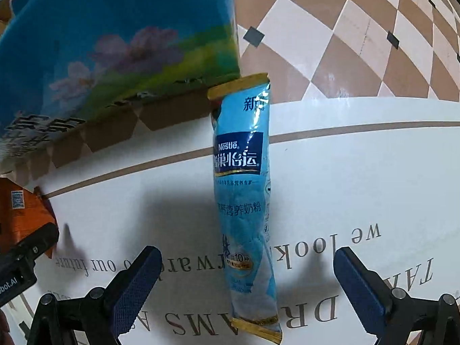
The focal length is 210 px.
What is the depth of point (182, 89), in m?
0.117
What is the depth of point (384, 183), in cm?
12.5
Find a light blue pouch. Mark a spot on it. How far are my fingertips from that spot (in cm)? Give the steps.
Where the fingertips would meet: pixel (249, 245), depth ~ 12.9 cm
Light blue pouch: pixel (241, 124), depth ~ 10.8 cm
Ahead = object depth - fingertip depth = 10.8 - 12.9 = -2.1 cm
Right of the fingertips ~ -0.4 cm
Down from the fingertips ~ -7.0 cm
Total distance = sqrt(ahead**2 + right**2 + down**2) = sqrt((-2.1)**2 + (-0.4)**2 + (-7.0)**2) = 7.3 cm
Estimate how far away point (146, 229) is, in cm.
13.9
